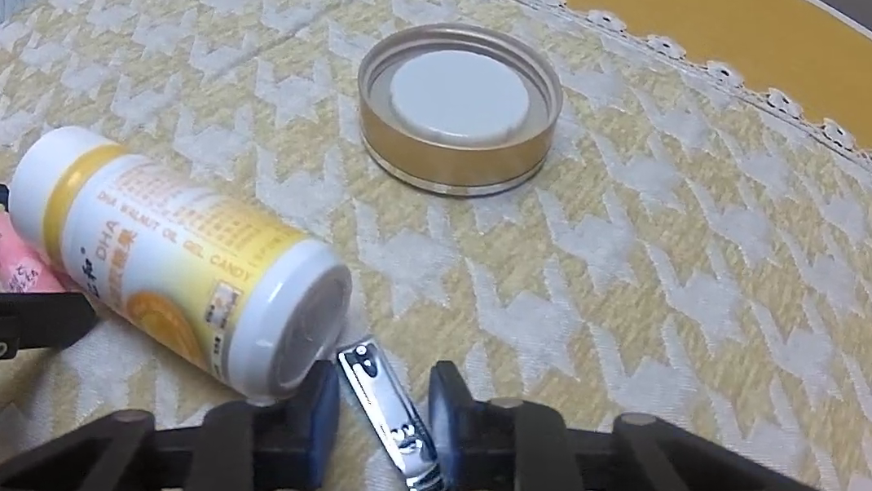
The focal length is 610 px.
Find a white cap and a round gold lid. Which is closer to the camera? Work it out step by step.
White cap: pixel (48, 161), depth ≈ 16.3 cm
Round gold lid: pixel (460, 108), depth ≈ 21.5 cm
Compare the depths: 16.3 < 21.5
Closer to the camera: white cap
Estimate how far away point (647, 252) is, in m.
0.201
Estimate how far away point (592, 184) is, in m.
0.221
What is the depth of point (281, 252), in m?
0.143
